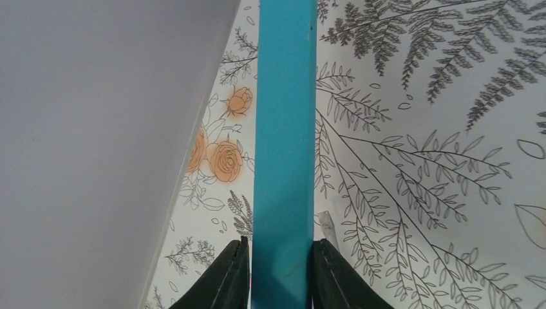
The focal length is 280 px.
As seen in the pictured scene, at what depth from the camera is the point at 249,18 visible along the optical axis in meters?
0.179

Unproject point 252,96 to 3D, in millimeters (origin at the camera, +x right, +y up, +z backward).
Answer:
(-14, 36, -174)

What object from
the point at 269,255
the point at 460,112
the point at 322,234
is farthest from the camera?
the point at 322,234

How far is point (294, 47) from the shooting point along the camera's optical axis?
8.7cm

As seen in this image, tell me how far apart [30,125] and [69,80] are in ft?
0.118

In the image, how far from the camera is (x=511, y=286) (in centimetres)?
9.9

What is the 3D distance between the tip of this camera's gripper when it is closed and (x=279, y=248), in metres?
0.012

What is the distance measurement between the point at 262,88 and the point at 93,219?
21.2cm

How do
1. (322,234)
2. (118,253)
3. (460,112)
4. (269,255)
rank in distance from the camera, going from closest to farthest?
1. (269,255)
2. (460,112)
3. (322,234)
4. (118,253)

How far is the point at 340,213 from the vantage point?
5.39 inches

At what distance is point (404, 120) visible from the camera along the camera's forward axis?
0.123m

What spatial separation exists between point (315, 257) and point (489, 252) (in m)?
0.072

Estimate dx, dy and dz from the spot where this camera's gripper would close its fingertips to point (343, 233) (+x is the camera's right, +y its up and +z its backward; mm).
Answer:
(32, -4, -40)

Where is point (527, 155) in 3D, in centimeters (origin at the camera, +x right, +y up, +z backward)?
(9.1, -0.1, -9.9)

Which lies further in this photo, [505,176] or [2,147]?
[2,147]

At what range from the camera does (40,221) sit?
197 millimetres

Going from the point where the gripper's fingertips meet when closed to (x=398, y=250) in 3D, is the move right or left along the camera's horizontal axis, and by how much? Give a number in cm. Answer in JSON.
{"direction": "right", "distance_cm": 5.3}

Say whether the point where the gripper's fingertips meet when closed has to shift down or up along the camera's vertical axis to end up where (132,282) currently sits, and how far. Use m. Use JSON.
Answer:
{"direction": "down", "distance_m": 0.079}

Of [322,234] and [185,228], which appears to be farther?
[185,228]

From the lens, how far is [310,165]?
8.6 centimetres

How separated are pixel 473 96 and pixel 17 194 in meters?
0.262

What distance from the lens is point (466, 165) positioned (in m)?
0.109

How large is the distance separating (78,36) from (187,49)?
71mm

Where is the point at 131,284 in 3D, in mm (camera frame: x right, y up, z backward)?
(-126, -115, -244)

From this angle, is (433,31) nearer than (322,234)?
Yes

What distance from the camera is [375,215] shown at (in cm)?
12.8

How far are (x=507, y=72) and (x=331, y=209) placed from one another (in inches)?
3.57
